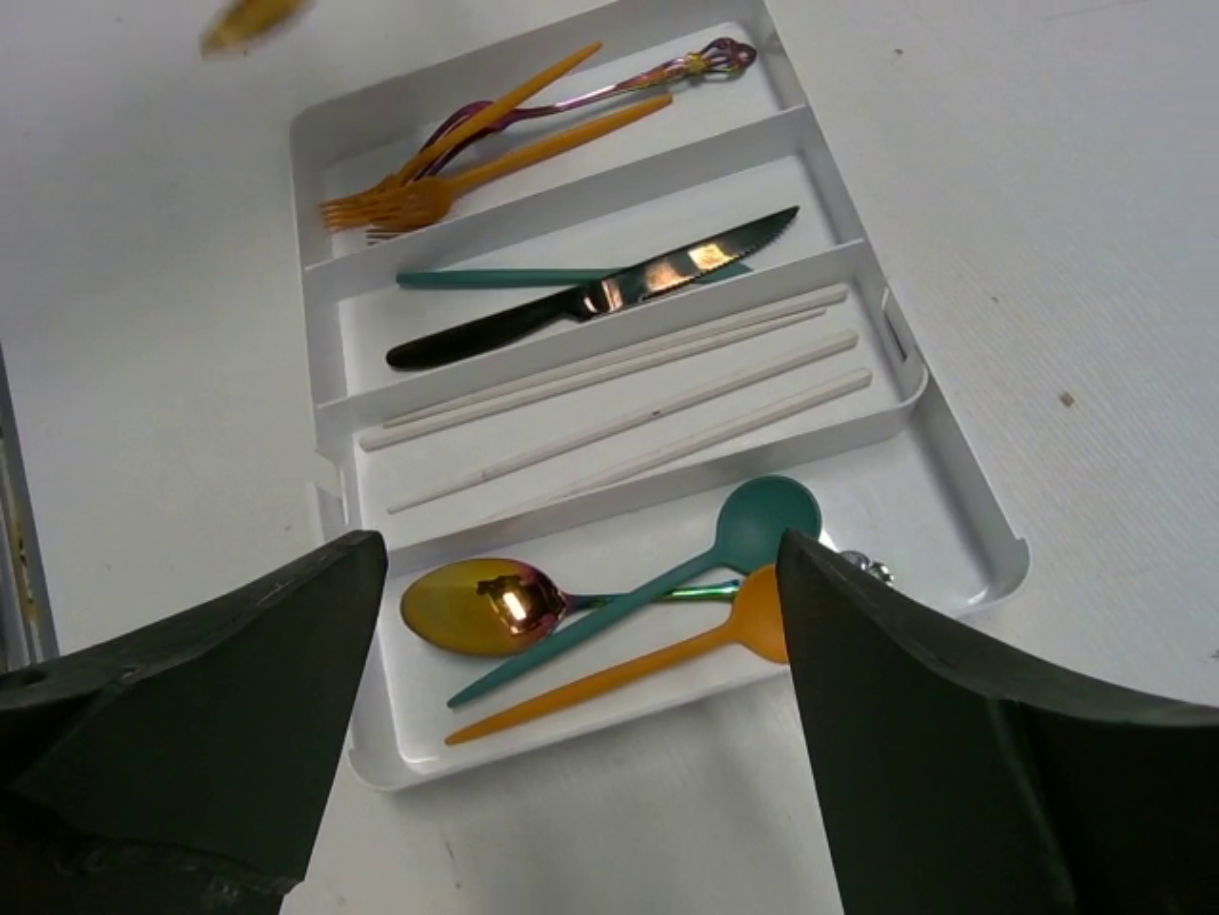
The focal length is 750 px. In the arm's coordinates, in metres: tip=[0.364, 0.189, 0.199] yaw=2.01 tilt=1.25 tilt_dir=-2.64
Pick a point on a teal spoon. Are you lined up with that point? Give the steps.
Teal spoon: pixel (768, 506)
Spot straight below the gripper: (663, 652)
Offset right in the image ≈ 0.046 m
Offset up in the image ≈ 0.060 m
Image right, in the arm's axes = (cos(yaw), sin(yaw)) = (cos(2.01), sin(2.01)) = (-0.425, 0.905)
Image up, in the arm's axes = (-sin(yaw), cos(yaw)) = (-0.905, -0.425)
Move = offset right * image right + offset up * image up = 0.046 * (-0.425, 0.905) + 0.060 * (-0.905, -0.425) = (-0.074, 0.016) m
Target = tip + move = (0.364, 0.189) + (-0.074, 0.016) = (0.290, 0.205) m
Length of the move = sqrt((-0.074)^2 + 0.016^2) = 0.076 m
Lined up (within 0.02 m)? 0.076 >= 0.02, so no
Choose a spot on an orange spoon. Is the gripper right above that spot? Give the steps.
Orange spoon: pixel (755, 620)
Spot straight below the gripper: (663, 652)
Offset right in the image ≈ 0.038 m
Offset up in the image ≈ 0.013 m
Image right, in the arm's axes = (cos(yaw), sin(yaw)) = (cos(2.01), sin(2.01)) = (-0.425, 0.905)
Image up, in the arm's axes = (-sin(yaw), cos(yaw)) = (-0.905, -0.425)
Move = offset right * image right + offset up * image up = 0.038 * (-0.425, 0.905) + 0.013 * (-0.905, -0.425) = (-0.028, 0.029) m
Target = tip + move = (0.364, 0.189) + (-0.028, 0.029) = (0.336, 0.218) m
Length of the move = sqrt((-0.028)^2 + 0.029^2) = 0.040 m
Lined up (within 0.02 m)? 0.040 >= 0.02, so no
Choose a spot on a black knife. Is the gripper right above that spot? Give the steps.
Black knife: pixel (671, 271)
Spot straight below the gripper: (663, 652)
Offset right in the image ≈ 0.007 m
Offset up in the image ≈ 0.182 m
Image right, in the arm's axes = (cos(yaw), sin(yaw)) = (cos(2.01), sin(2.01)) = (-0.425, 0.905)
Image up, in the arm's axes = (-sin(yaw), cos(yaw)) = (-0.905, -0.425)
Move = offset right * image right + offset up * image up = 0.007 * (-0.425, 0.905) + 0.182 * (-0.905, -0.425) = (-0.168, -0.071) m
Target = tip + move = (0.364, 0.189) + (-0.168, -0.071) = (0.196, 0.118) m
Length of the move = sqrt((-0.168)^2 + (-0.071)^2) = 0.182 m
Lined up (within 0.02 m)? 0.182 >= 0.02, so no
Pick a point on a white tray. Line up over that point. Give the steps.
White tray: pixel (734, 153)
Spot straight below the gripper: (663, 652)
Offset right in the image ≈ 0.042 m
Offset up in the image ≈ 0.241 m
Image right, in the arm's axes = (cos(yaw), sin(yaw)) = (cos(2.01), sin(2.01)) = (-0.425, 0.905)
Image up, in the arm's axes = (-sin(yaw), cos(yaw)) = (-0.905, -0.425)
Move = offset right * image right + offset up * image up = 0.042 * (-0.425, 0.905) + 0.241 * (-0.905, -0.425) = (-0.236, -0.064) m
Target = tip + move = (0.364, 0.189) + (-0.236, -0.064) = (0.128, 0.125) m
Length of the move = sqrt((-0.236)^2 + (-0.064)^2) = 0.245 m
Lined up before the move (within 0.02 m)? 0.245 >= 0.02, so no
